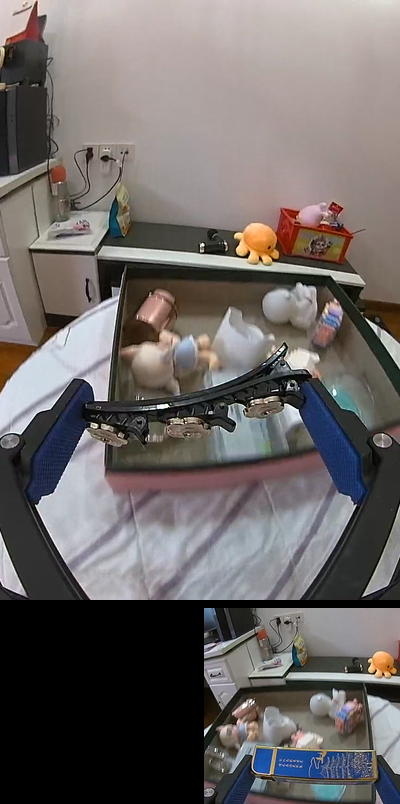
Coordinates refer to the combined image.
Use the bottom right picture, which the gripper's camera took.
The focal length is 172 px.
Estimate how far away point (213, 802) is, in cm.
6.3
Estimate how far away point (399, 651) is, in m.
1.089
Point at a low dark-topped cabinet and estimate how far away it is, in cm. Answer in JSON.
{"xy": [398, 680], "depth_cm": 95.1}
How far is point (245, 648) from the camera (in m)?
1.138
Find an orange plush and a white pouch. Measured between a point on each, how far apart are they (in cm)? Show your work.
Orange plush: at (382, 662), depth ≈ 96.8 cm
White pouch: at (276, 723), depth ≈ 26.7 cm
Gap in the image plane ≈ 58.9 cm
Depth gap = 96.8 − 26.7 = 70.1 cm
Distance = √(gap in the image plane² + depth gap²) = √(58.9² + 70.1²) = 91.6 cm
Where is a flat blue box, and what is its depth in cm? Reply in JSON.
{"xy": [313, 765], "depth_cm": 9.7}
